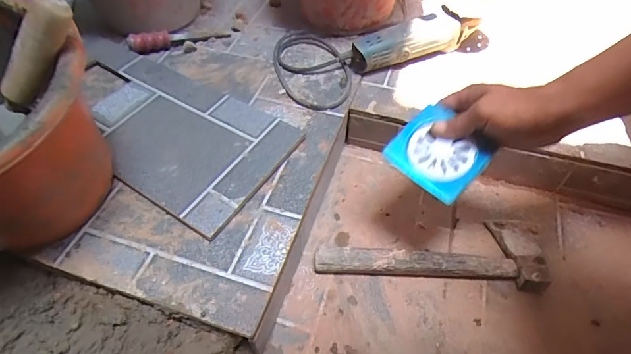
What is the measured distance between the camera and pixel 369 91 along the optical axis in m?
0.66

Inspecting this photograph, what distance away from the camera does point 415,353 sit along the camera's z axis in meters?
0.48

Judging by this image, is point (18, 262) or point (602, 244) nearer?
point (18, 262)

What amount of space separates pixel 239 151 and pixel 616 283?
54.5cm

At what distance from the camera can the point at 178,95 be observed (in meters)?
0.63

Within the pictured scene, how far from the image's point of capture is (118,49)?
27.91 inches

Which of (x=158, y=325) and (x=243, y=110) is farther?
(x=243, y=110)

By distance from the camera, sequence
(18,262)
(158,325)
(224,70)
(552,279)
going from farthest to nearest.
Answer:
(224,70)
(552,279)
(18,262)
(158,325)

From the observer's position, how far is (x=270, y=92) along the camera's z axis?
0.66m

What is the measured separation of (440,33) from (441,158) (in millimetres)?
318

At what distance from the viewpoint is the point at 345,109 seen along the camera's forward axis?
24.85 inches

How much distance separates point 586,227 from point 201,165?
57.2cm

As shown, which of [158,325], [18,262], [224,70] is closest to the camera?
[158,325]

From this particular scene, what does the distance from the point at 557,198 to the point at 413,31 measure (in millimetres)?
357

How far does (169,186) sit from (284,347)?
0.26 meters

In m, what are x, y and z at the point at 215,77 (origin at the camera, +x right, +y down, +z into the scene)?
(-0.176, -0.173, 0.688)

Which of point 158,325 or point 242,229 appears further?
point 242,229

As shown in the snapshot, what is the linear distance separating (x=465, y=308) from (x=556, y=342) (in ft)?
0.37

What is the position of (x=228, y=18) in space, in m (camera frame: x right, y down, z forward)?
(-0.176, -0.323, 0.801)

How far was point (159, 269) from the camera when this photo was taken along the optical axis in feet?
1.52

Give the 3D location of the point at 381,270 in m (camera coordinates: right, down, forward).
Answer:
(0.088, 0.126, 0.530)

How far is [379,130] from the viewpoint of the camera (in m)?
0.64

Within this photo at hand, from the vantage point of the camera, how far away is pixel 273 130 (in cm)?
58.0
